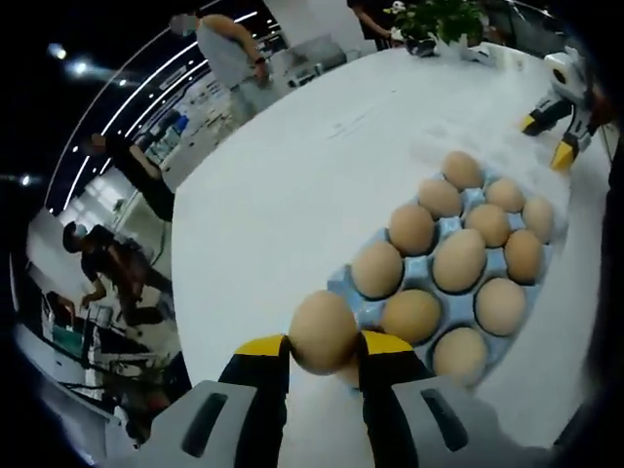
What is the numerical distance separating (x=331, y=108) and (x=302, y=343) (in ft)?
1.803

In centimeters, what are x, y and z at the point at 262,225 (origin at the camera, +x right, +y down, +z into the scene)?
(-8.8, -1.9, 31.6)

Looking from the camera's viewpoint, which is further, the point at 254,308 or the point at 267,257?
the point at 267,257

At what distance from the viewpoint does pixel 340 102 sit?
0.475 meters

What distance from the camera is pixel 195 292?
307 millimetres

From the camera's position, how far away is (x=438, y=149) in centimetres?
20.9

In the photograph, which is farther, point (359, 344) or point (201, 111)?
point (201, 111)

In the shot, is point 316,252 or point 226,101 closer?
point 316,252

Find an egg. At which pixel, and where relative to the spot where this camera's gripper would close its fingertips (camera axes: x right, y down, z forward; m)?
(324, 329), offset (0.005, -0.005, -0.029)

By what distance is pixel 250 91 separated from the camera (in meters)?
2.079

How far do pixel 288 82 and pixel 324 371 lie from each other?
2.906 m

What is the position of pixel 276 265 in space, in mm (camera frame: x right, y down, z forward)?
(-54, 36, 260)

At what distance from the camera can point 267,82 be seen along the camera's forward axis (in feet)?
6.584

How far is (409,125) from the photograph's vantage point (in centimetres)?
30.2

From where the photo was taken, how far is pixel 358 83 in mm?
532

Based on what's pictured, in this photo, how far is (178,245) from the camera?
0.437 m

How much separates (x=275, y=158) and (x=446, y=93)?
43.5 centimetres

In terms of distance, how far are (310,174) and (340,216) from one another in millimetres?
120
